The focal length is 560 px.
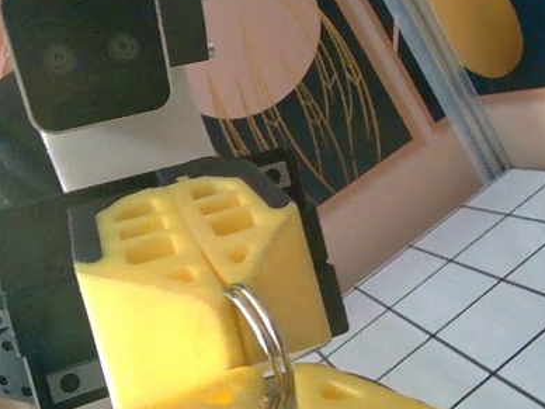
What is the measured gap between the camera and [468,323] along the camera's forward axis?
578mm

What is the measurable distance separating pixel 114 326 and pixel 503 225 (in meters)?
0.677

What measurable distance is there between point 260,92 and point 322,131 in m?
0.109

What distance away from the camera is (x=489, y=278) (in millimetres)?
623

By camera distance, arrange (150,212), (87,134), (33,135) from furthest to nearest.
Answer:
(33,135) > (87,134) > (150,212)

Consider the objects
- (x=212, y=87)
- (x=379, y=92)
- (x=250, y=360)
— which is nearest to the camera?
(x=250, y=360)

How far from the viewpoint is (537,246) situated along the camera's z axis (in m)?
0.625

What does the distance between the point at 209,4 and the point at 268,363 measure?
2.393 feet

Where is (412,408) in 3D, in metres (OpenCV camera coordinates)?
(0.018, 0.027, 0.074)

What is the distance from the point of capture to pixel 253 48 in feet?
2.555

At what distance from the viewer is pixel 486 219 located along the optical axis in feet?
2.433

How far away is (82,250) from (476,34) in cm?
75.3

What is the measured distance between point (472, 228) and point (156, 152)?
2.112ft

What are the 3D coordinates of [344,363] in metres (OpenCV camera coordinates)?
(0.083, 0.182, 0.643)

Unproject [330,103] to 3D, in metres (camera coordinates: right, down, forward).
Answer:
(0.086, -0.149, 0.816)

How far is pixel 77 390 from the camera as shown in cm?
17.0

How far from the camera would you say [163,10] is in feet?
0.528

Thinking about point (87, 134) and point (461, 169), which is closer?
point (87, 134)

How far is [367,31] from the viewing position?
818mm

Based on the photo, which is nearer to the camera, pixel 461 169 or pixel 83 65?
pixel 83 65

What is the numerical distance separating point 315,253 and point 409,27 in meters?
0.722

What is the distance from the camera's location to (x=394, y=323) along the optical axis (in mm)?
656

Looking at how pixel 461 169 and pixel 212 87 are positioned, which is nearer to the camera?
pixel 212 87
